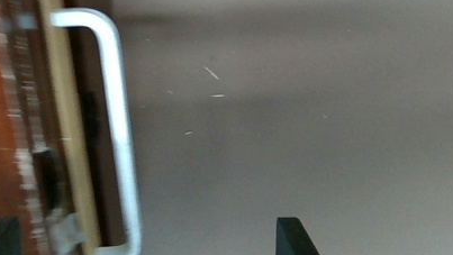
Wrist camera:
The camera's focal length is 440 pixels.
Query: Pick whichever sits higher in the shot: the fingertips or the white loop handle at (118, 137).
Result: The white loop handle at (118, 137) is higher in the shot.
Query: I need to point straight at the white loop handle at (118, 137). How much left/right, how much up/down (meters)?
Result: 0.022 m left and 0.014 m up should do it.
